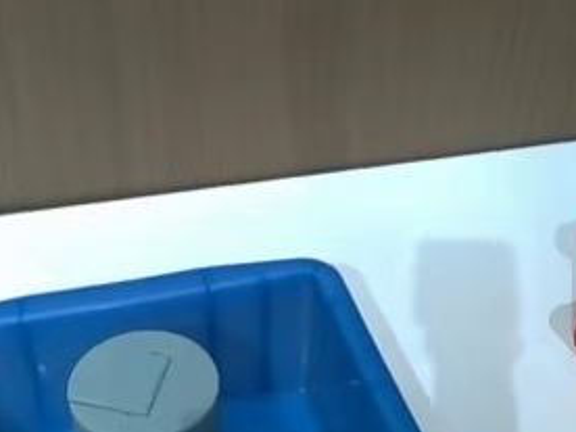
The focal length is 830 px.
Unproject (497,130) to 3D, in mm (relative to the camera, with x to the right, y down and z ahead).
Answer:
(138, -57, 557)

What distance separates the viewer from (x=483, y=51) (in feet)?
1.695

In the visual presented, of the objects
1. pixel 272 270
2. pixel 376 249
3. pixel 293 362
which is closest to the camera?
pixel 272 270

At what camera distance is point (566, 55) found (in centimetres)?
53.7

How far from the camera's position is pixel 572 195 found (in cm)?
52.5

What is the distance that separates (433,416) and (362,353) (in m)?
0.089

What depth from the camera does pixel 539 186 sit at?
1.742ft

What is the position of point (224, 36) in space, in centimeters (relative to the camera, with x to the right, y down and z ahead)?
(-3.6, -10.1, 46.3)

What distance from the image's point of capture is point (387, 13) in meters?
0.483

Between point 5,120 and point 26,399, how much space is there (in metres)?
0.187

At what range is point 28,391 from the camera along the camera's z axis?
32.4cm

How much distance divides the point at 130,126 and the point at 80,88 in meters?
0.038

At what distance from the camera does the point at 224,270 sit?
33.3cm

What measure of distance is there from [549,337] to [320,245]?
0.433ft

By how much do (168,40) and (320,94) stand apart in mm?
102

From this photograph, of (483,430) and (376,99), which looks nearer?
(483,430)

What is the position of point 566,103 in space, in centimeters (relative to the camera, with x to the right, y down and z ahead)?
(18.5, -7.5, 56.0)

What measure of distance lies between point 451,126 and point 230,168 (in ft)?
0.487

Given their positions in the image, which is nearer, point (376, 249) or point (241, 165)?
point (376, 249)

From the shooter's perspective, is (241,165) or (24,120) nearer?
(24,120)

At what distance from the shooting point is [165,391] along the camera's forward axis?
0.853ft

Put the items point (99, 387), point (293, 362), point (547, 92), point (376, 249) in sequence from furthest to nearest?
point (547, 92)
point (376, 249)
point (293, 362)
point (99, 387)

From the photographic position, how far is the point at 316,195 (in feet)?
1.691
